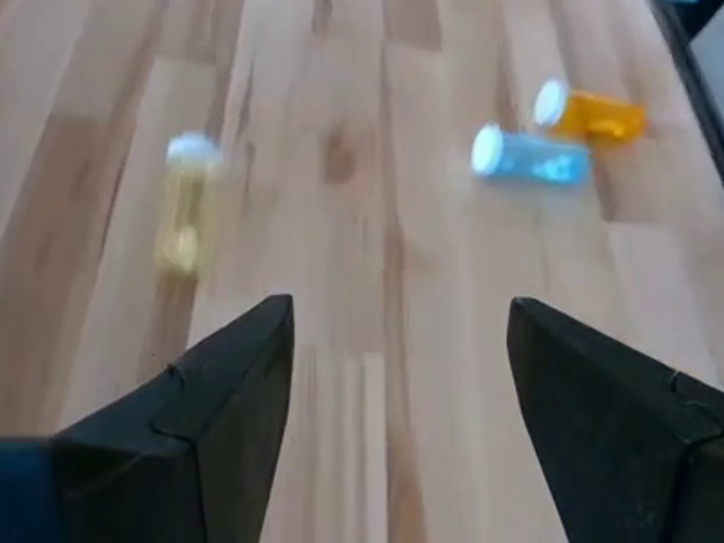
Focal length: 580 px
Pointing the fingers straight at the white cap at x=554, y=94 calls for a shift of 10.6 cm to the right and 1.0 cm up.
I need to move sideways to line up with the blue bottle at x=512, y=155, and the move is 7.4 cm to the right.
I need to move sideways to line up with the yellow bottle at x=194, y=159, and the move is 8.9 cm to the left.
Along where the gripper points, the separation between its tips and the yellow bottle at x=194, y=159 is 17.5 cm.
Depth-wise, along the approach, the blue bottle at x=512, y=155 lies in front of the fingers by 22.1 cm.
